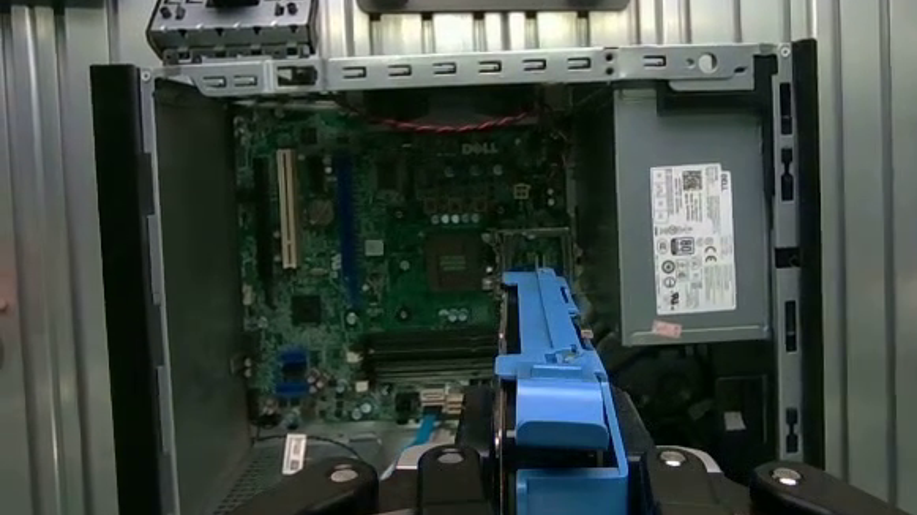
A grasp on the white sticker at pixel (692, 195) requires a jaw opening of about 41 mm.
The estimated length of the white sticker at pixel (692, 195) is 76 mm.
